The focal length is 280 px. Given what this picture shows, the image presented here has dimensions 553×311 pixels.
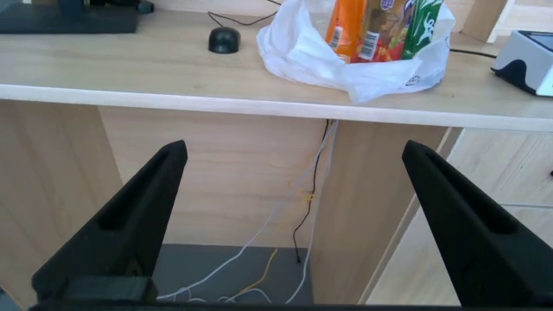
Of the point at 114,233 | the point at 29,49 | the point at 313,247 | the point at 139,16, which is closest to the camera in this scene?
the point at 114,233

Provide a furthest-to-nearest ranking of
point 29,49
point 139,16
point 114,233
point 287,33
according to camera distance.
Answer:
point 139,16, point 29,49, point 287,33, point 114,233

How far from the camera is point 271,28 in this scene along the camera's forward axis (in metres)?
0.425

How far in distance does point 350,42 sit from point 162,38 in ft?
1.095

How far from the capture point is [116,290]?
2.46 inches

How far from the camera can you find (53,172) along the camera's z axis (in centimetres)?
69.3

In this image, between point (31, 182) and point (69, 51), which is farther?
point (31, 182)

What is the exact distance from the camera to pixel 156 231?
0.097 metres

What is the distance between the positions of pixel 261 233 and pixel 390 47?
3.236 ft

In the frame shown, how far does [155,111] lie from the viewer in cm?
86.2

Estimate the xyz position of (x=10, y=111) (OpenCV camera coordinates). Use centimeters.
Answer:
(-54.8, -10.3, 56.9)

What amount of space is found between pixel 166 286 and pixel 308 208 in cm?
64.4

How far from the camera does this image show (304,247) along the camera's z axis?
4.102ft

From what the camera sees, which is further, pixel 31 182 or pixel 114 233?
pixel 31 182

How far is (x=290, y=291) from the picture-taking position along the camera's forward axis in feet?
3.719

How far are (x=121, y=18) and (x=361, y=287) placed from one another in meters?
0.767

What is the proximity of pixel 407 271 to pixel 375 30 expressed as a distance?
45.7cm

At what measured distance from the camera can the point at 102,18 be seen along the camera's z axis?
1.764 feet

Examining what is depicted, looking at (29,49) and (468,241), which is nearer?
(468,241)

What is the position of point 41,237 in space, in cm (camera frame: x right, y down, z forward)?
(-58.2, 18.5, 68.2)

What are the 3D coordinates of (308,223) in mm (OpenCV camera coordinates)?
(125, 256, 1164)

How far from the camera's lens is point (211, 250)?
3.984ft

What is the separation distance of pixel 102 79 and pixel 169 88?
0.282 feet
